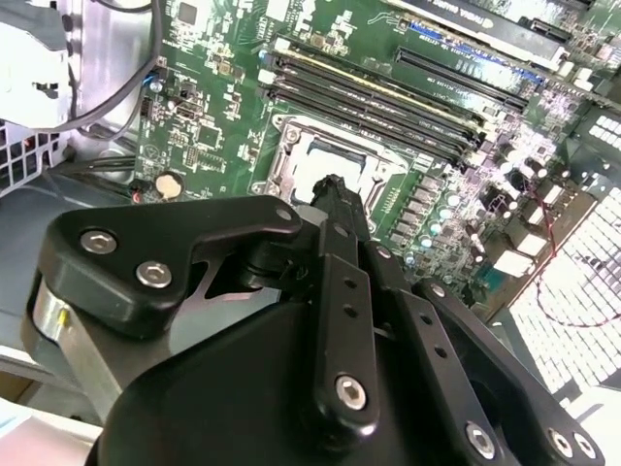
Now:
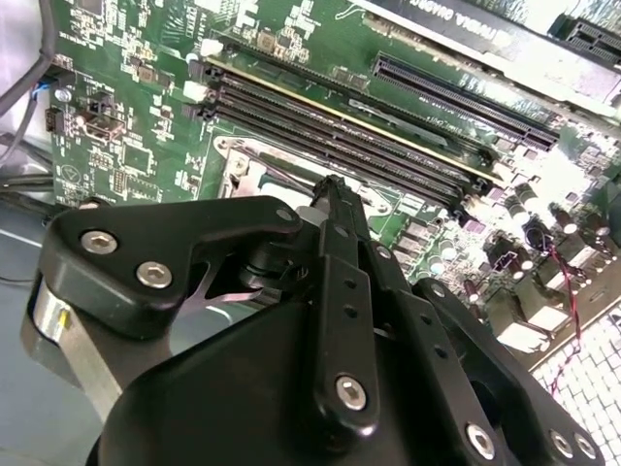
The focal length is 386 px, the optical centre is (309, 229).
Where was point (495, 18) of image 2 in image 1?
[483, 11]
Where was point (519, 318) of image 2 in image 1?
[510, 248]
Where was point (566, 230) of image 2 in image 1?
[539, 175]
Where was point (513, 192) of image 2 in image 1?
[499, 149]
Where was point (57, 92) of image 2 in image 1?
[152, 85]
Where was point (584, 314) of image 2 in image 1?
[558, 238]
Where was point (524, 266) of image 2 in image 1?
[511, 206]
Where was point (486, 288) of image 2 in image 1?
[483, 231]
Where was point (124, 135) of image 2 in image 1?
[200, 117]
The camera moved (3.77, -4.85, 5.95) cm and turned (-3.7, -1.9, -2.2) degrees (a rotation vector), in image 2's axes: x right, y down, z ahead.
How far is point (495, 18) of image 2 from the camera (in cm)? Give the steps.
Match in image 1: (483, 11)
Lens distortion: small
Without the rotation = (483, 11) rotated by (3.7, 1.9, 2.2) degrees = (515, -20)
Shift in y = -20 − 18 = -38 px
Pixels from centre = -20 − 229 = -249 px
Depth = (focal length × move down − pixels from centre × move ahead) ÷ shift = (386 × (-4.85) − (-249) × 5.95) ÷ (-38) = (-1872.1 − (-1481.55)) ÷ (-38) = -390.55 ÷ (-38) = 10.3 cm
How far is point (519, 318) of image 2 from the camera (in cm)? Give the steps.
Match in image 1: (510, 248)
Lens distortion: small
Without the rotation = (510, 248) rotated by (3.7, 1.9, 2.2) degrees = (526, 231)
Shift in y = 231 − 318 = -87 px
Pixels from centre = 231 − 229 = 2 px
Depth = (focal length × move down − pixels from centre × move ahead) ÷ shift = (386 × (-4.85) − 2 × 5.95) ÷ (-87) = (-1872.1 − 11.9) ÷ (-87) = -1884 ÷ (-87) = 21.7 cm
